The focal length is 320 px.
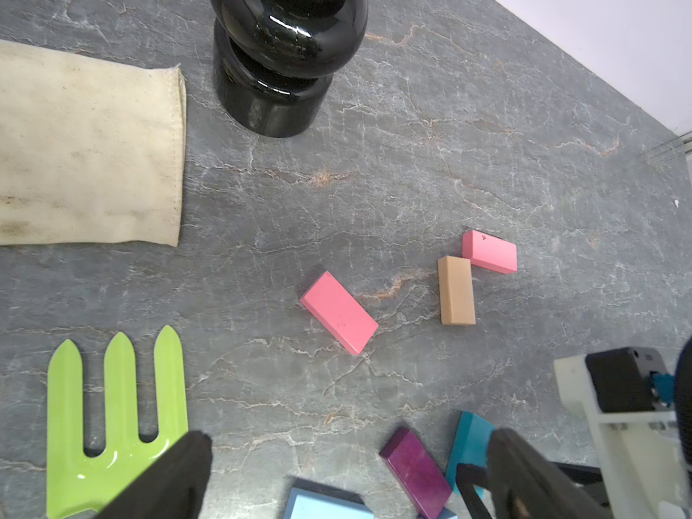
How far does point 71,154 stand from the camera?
0.682ft

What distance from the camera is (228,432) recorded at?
21.1cm

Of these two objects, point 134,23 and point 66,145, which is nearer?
point 66,145

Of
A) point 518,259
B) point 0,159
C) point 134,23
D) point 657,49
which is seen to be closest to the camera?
point 0,159

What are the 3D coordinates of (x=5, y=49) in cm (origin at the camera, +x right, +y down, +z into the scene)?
(-22.1, -12.7, 20.7)

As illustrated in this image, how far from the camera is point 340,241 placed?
0.279m

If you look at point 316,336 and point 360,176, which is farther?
point 360,176

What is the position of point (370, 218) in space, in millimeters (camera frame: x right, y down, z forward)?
(22, -35, 297)

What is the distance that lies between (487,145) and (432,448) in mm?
317

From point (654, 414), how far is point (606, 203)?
0.409m

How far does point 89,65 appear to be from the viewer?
0.226 metres

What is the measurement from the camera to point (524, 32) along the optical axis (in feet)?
1.592

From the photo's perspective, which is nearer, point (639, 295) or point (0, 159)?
point (0, 159)

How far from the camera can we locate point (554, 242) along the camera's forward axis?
0.398m

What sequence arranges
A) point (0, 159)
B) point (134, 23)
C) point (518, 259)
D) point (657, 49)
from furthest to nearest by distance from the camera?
point (657, 49), point (518, 259), point (134, 23), point (0, 159)

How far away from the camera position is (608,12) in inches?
18.64

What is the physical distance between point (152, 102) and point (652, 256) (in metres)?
0.663

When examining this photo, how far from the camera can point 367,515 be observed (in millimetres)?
221

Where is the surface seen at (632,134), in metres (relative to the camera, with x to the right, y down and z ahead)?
(0.487, -0.199, 0.555)

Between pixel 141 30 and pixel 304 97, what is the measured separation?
138 millimetres

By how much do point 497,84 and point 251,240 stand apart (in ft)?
1.251

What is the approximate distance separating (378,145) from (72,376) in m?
0.290

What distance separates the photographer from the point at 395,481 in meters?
0.250
